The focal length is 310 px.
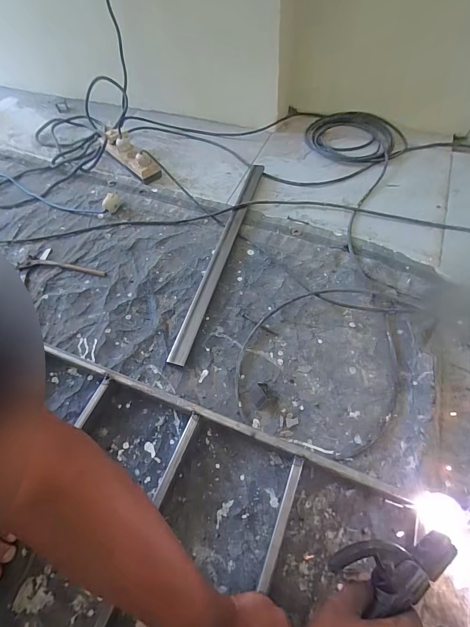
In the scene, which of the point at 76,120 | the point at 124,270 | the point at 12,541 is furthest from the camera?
the point at 76,120

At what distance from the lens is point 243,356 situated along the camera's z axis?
1.842 feet

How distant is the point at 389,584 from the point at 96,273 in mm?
693

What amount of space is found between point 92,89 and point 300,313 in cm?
104.0

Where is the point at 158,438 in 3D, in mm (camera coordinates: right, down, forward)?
(-121, 197, 492)

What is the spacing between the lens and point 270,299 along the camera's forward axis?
62.5cm

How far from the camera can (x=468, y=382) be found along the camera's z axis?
0.51 meters

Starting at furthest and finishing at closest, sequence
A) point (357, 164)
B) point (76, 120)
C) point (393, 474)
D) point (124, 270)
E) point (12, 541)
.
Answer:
point (76, 120)
point (357, 164)
point (124, 270)
point (393, 474)
point (12, 541)

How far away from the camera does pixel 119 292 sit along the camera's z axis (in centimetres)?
66.0

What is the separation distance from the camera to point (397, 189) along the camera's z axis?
0.78 meters

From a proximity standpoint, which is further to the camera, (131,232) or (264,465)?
(131,232)

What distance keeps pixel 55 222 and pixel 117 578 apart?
789mm

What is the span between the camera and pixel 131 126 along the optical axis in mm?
962

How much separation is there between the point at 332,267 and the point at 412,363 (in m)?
0.24

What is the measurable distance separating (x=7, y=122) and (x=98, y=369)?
1.12 metres

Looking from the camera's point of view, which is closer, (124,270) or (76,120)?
(124,270)

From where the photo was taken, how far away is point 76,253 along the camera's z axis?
73.0 cm

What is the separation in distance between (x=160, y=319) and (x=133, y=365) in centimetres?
10.3

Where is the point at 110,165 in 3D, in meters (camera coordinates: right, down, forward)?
(-0.371, -0.438, 0.926)

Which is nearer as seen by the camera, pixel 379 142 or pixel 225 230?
pixel 225 230

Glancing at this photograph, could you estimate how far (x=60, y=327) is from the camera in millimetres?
621

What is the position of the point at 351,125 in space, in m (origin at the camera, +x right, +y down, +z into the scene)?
(0.342, -0.553, 0.920)

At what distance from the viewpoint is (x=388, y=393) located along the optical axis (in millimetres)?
510
